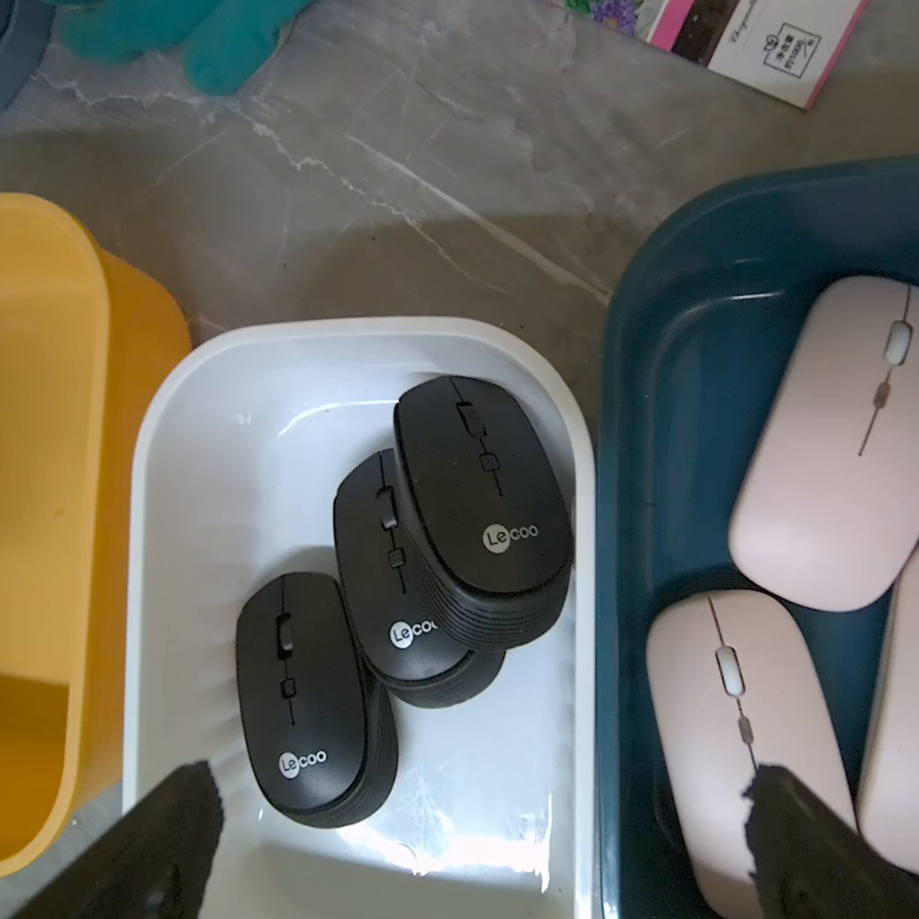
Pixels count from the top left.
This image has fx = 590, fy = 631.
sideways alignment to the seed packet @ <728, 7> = Right 0.106 m
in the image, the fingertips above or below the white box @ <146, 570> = Below
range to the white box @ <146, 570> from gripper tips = 0.163 m
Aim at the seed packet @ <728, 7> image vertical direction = Up
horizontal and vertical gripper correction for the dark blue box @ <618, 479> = Right 0.048 m and up 0.002 m
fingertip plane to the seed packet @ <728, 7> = 0.228 m
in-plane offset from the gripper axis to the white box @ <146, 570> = Left 0.114 m and down 0.040 m
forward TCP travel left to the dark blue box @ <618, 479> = 0.098 m
